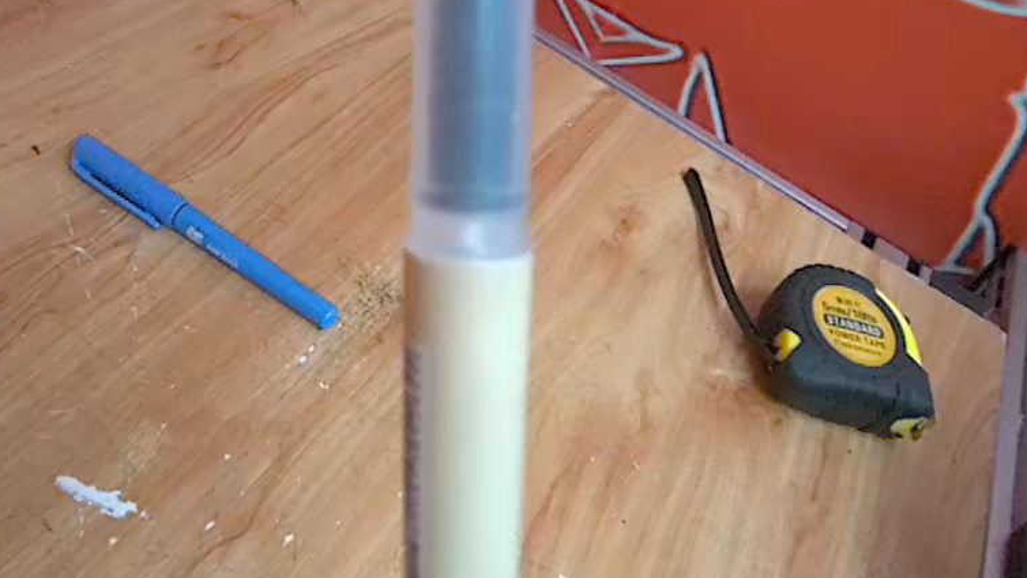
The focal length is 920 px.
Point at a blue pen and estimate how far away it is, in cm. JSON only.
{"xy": [109, 171], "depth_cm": 39.7}
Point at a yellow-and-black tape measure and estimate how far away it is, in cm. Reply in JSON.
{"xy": [835, 341], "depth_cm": 41.5}
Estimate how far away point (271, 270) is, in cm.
38.6
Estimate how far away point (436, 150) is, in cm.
7.8
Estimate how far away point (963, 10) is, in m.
0.53
